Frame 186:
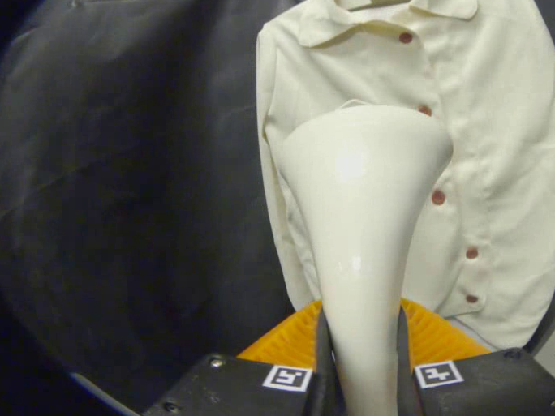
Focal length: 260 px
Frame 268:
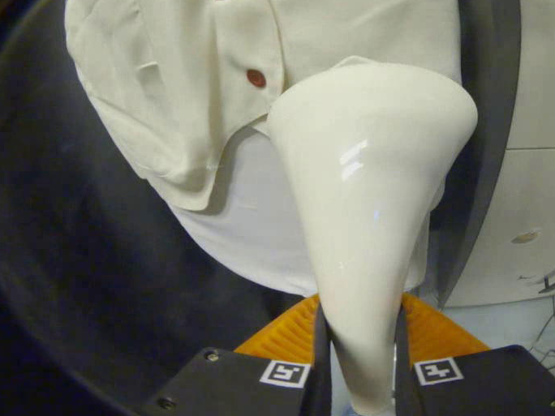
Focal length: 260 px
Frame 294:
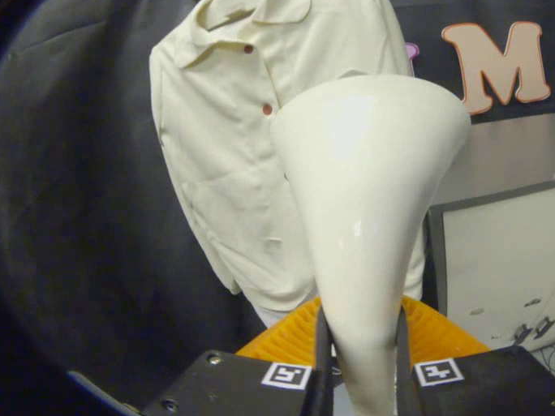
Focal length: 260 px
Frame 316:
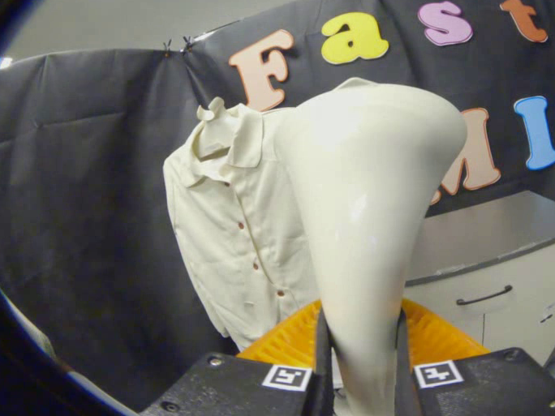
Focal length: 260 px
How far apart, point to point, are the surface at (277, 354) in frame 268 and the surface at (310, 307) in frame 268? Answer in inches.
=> 1.6 inches
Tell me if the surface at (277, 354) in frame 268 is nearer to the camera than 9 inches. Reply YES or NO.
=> YES
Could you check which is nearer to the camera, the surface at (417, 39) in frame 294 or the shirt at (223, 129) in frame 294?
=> the shirt at (223, 129) in frame 294
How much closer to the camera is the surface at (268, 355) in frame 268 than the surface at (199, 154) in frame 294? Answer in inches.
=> 10.9 inches
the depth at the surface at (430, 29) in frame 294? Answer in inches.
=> 16.7 inches
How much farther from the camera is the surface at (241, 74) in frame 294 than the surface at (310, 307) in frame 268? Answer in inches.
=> 6.4 inches
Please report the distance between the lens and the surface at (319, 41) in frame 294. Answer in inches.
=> 9.6 inches
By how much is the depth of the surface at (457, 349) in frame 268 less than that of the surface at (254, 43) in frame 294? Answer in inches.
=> 7.5 inches
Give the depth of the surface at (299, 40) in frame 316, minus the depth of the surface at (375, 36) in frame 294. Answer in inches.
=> 20.9 inches
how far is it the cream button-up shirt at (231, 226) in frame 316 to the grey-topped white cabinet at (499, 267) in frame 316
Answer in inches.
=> 20.2 inches
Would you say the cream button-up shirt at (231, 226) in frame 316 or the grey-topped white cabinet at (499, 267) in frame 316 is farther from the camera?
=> the cream button-up shirt
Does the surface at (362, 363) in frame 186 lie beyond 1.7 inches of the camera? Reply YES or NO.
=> YES
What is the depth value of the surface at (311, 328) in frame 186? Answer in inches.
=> 4.2 inches
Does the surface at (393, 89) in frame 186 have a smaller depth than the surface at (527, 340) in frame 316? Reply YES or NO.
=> YES
